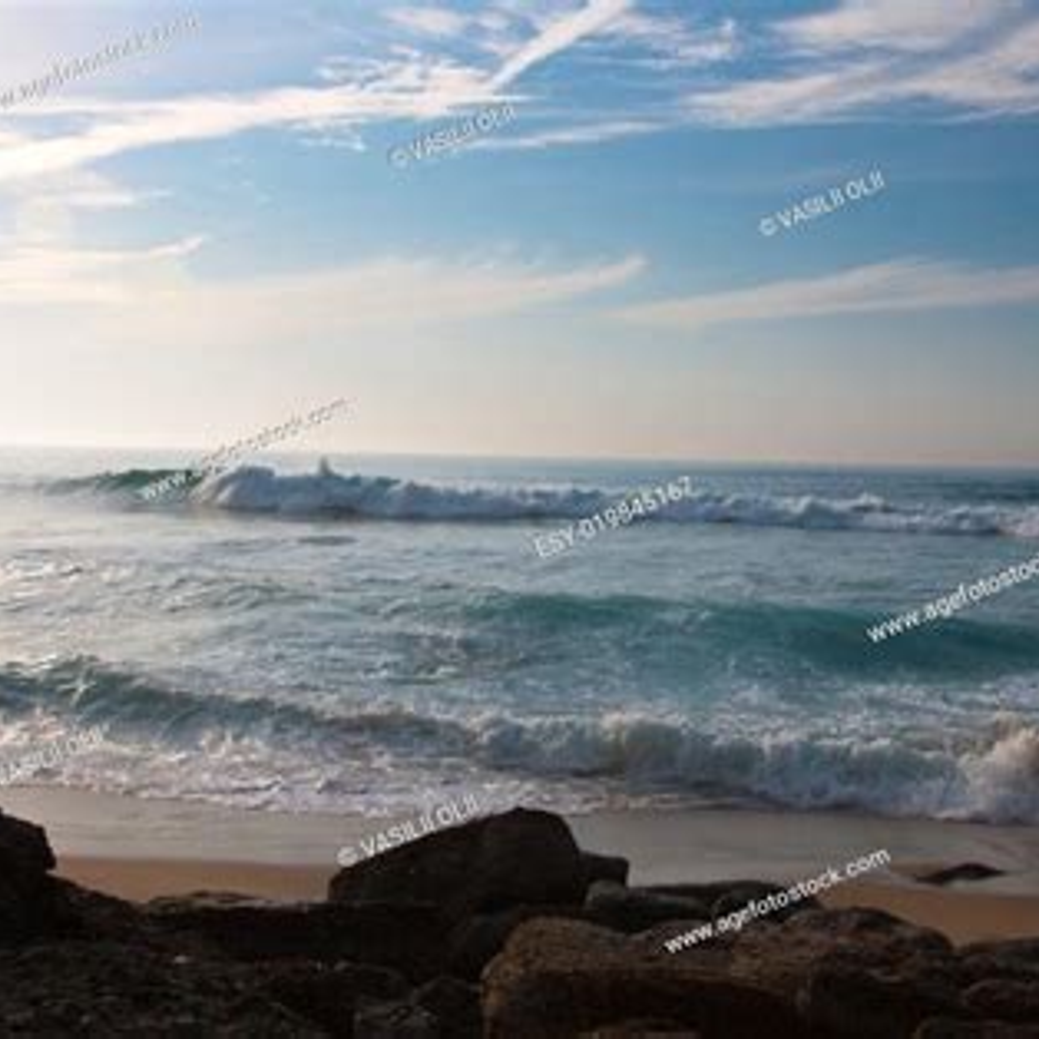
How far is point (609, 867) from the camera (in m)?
6.602
